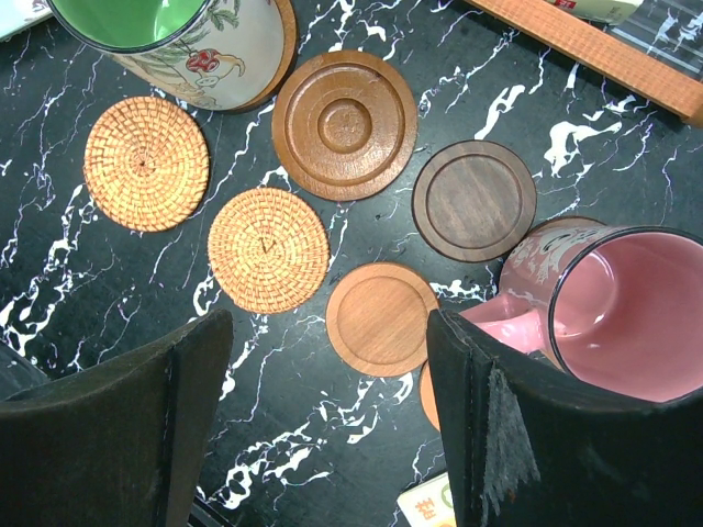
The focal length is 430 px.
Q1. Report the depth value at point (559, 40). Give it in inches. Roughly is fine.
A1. approximately 11 inches

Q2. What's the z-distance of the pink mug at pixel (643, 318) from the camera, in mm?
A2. approximately 266 millimeters

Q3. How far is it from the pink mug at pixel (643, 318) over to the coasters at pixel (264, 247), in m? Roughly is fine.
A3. approximately 0.26 meters

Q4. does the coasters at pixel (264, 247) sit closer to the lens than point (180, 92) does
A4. no

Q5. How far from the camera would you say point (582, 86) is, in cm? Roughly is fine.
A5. approximately 31 centimeters

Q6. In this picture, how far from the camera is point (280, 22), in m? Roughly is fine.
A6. approximately 0.31 meters

